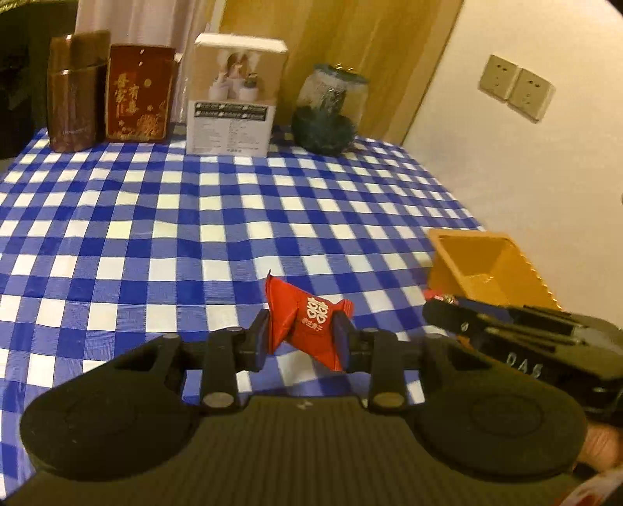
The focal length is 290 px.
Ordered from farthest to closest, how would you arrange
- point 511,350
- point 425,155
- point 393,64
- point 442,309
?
point 425,155 → point 393,64 → point 442,309 → point 511,350

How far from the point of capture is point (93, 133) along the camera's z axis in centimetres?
35.4

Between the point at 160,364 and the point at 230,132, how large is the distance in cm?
40.8

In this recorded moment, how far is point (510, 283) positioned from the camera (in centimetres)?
36.5

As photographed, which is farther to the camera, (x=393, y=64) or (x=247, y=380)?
(x=393, y=64)

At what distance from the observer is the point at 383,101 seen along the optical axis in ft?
1.99

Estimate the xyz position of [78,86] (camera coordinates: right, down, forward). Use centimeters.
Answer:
(-33.3, -23.6, 28.6)

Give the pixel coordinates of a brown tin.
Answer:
[74, 89]

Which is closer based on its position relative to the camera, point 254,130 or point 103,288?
point 103,288

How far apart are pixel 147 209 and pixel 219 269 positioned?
0.412ft

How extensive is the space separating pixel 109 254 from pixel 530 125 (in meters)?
0.68

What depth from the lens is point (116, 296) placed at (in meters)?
0.22

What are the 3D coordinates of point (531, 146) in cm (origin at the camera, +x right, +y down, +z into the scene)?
(42.5, -18.5, 39.3)

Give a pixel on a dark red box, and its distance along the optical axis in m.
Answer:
(138, 93), 0.347 m

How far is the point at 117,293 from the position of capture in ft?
0.73

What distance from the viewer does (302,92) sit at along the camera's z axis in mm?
475

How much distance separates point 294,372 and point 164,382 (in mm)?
178

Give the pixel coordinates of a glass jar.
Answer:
(331,109)

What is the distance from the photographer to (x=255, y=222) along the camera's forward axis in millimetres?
346

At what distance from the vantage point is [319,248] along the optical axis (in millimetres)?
340

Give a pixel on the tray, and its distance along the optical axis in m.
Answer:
(487, 264), 0.385 m

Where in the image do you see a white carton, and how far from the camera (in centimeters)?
[234, 97], 37.6 centimeters

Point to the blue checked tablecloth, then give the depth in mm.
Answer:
(234, 218), 341 mm
